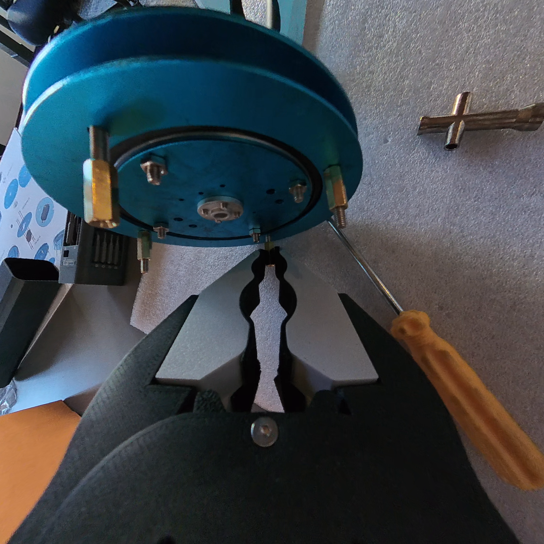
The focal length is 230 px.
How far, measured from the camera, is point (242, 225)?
116 mm

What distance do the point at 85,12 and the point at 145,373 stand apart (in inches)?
124.43

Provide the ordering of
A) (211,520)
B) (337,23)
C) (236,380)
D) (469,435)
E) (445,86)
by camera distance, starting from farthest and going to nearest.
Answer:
(337,23) > (445,86) > (469,435) > (236,380) > (211,520)

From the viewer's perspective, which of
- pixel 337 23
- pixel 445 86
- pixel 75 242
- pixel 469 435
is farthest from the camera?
pixel 75 242

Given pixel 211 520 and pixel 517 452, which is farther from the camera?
pixel 517 452

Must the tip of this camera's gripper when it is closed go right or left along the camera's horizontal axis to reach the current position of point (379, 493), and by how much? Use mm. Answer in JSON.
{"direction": "right", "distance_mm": 20}

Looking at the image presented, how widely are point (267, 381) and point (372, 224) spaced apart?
0.116 m

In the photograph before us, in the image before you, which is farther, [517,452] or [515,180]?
[515,180]

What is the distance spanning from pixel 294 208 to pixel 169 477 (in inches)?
3.76

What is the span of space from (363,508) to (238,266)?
0.302ft

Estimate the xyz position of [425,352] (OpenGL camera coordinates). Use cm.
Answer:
(6.8, -3.6, -10.2)

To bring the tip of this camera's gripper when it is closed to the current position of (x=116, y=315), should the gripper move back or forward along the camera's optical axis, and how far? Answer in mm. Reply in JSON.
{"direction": "forward", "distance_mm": 74}

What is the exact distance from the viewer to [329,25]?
5.98 inches

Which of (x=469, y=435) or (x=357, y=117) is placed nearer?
(x=469, y=435)

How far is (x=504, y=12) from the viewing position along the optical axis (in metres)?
0.112

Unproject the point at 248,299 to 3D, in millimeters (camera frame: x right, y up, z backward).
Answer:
(-10, -12, -100)

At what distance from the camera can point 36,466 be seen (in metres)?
0.176

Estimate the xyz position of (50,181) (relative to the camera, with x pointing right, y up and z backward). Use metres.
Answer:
(-0.075, 0.031, -0.077)

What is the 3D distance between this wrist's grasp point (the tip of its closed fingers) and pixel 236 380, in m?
0.095

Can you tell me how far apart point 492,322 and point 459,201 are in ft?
0.192

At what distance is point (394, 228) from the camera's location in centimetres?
12.4

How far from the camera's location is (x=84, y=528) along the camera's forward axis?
0.126ft

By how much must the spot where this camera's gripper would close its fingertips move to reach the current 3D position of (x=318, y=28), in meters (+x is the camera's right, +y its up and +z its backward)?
(0.032, 0.152, -0.003)

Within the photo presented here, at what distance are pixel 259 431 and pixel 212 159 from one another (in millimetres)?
76

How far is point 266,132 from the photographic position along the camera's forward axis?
65 mm

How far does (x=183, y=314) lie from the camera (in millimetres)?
86

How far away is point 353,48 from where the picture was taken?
0.143 metres
